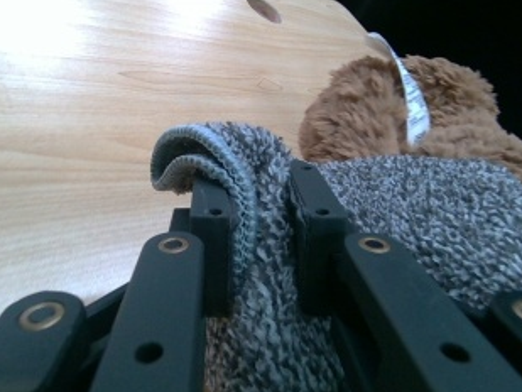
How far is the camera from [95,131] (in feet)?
0.635

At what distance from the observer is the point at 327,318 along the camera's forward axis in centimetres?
8.9

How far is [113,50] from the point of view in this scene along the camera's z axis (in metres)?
0.240

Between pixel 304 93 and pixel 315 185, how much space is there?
278mm

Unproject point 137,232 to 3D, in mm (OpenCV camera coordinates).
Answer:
(-60, 18, 174)

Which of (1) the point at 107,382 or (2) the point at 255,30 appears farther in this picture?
(2) the point at 255,30

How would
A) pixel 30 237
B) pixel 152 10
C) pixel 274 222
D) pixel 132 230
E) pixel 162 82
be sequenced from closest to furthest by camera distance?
pixel 274 222, pixel 30 237, pixel 132 230, pixel 162 82, pixel 152 10

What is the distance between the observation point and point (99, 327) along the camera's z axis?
68 mm

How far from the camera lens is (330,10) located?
564 millimetres

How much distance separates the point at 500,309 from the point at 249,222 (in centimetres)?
5.4

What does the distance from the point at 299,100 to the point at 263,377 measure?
0.972 ft

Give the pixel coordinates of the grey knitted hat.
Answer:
(414,222)

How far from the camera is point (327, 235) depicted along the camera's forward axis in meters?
0.085

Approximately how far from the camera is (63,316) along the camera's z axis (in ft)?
0.190

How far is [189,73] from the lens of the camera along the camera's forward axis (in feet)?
0.895

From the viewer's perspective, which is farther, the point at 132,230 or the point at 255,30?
the point at 255,30

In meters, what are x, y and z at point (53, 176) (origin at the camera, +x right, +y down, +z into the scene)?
(-0.098, -0.009, 0.165)
